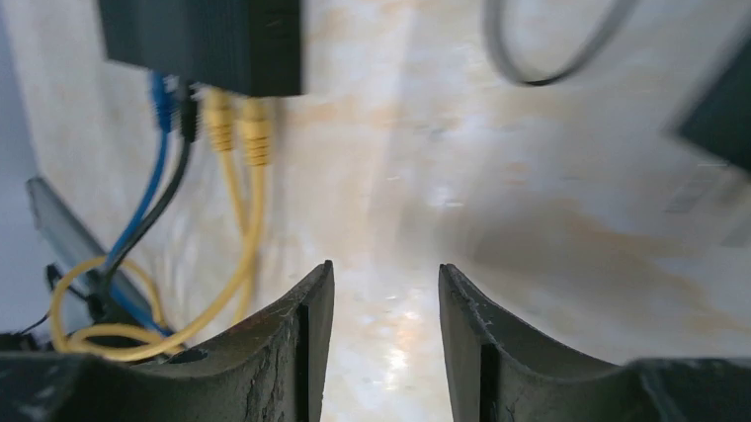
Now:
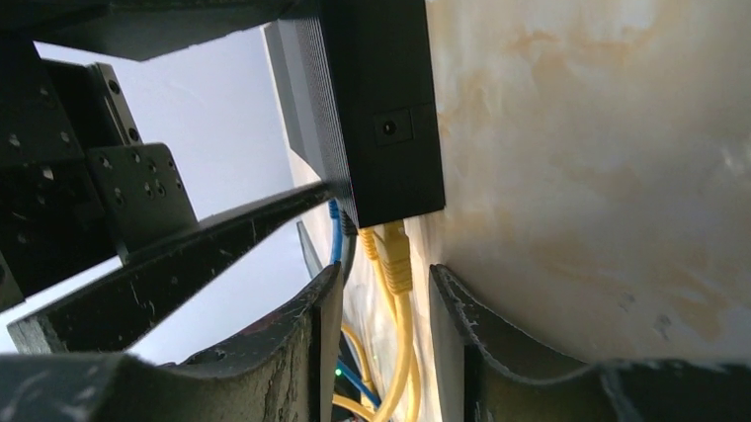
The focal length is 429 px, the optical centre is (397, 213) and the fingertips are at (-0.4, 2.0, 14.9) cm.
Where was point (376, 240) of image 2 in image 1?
[237, 123]
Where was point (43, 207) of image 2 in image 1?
out of view
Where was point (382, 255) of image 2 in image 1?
[244, 135]
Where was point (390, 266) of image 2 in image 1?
[254, 142]
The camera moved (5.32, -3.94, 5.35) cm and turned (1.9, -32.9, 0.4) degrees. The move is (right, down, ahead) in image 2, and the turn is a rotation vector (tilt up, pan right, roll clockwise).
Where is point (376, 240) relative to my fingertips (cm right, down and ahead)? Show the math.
Match in image 1: (237, 123)
Lens distortion: small
With the camera's turn undone = (237, 123) rotated by (-1.9, 32.9, -0.4) degrees = (491, 142)
Shift in x = 491 - 376 = 115 px
Pixels from centre = 491 - 397 = 94 px
Depth = (focal length * move right - pixels from centre * move ahead) / shift = (429 * 5.32 - 94 * 5.35) / 115 = (2282.28 - 502.9) / 115 = 1779.38 / 115 = 15.5 cm
Right of the camera = (x - centre x) * depth / focal length = (376 - 397) * 15.5 / 429 = -0.8 cm
Down from the camera = (y - centre y) * depth / focal length = (240 - 213) * 15.5 / 429 = 1.0 cm
Offset = (right, down, depth) - fingertips = (-0.8, 1.0, 15.5) - (-0.4, 2.0, 14.9) = (-0.4, -1.0, 0.6) cm
Between the fingers? maybe
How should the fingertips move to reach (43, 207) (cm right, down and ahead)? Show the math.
Match in image 1: out of view, so can't triangulate
Depth ~ 13.5 cm
Right of the camera ~ -11.3 cm
Down from the camera ~ -0.2 cm
Offset = (right, down, depth) - fingertips = (-11.3, -0.2, 13.5) - (-0.4, 2.0, 14.9) = (-10.9, -2.2, -1.4) cm
Between the fingers? no
